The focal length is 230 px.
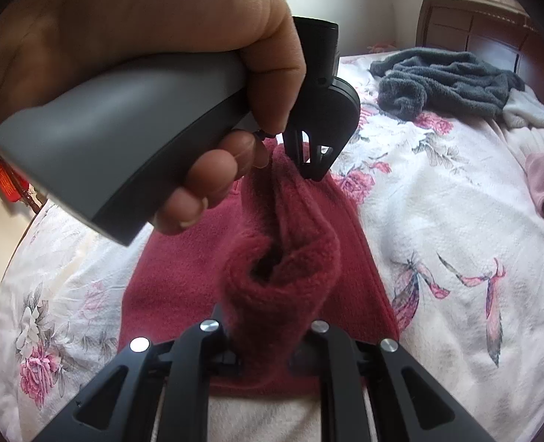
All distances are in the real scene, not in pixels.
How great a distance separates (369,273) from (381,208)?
10.5 cm

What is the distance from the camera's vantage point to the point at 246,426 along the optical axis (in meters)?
0.135

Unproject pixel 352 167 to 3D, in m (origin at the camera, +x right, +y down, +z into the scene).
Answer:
(0.130, -0.087, 0.345)

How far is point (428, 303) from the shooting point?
0.566ft

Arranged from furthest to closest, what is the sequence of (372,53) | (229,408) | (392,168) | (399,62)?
(372,53)
(399,62)
(392,168)
(229,408)

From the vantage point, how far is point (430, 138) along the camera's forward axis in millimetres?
354

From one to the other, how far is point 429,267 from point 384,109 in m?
0.451

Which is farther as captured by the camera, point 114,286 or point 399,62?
point 399,62

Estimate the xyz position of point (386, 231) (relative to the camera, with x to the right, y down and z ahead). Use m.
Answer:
(0.134, 0.012, 0.245)

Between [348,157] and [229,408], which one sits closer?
[229,408]

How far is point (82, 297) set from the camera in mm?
258

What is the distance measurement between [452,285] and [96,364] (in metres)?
0.415

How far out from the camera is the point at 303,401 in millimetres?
144

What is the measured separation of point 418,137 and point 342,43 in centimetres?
149.6

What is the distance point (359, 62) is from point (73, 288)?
1336mm

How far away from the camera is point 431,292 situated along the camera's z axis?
0.179m

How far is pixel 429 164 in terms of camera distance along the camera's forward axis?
305 mm

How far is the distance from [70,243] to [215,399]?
472 millimetres

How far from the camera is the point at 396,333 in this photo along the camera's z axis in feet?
0.525

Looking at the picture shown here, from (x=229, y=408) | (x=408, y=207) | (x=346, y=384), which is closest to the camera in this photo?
(x=346, y=384)

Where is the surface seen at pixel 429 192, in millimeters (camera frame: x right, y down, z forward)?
(223, -42, 266)

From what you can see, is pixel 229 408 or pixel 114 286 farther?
pixel 114 286

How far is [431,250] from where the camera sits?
0.688ft
